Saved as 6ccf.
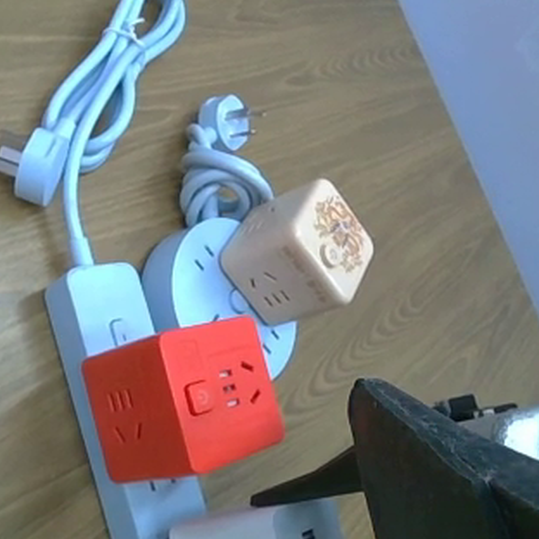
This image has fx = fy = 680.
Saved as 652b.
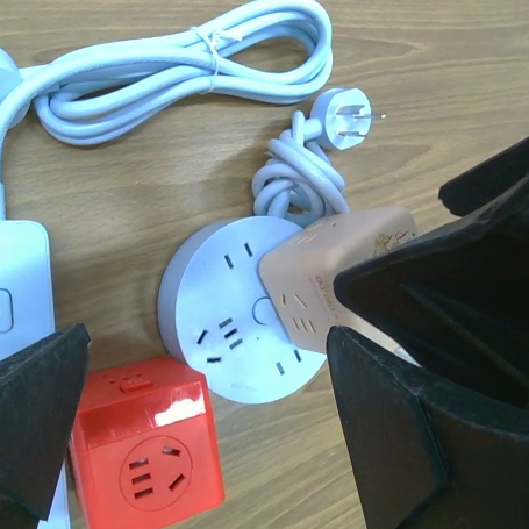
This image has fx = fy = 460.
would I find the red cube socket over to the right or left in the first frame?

Left.

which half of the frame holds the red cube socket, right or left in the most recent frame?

Left.

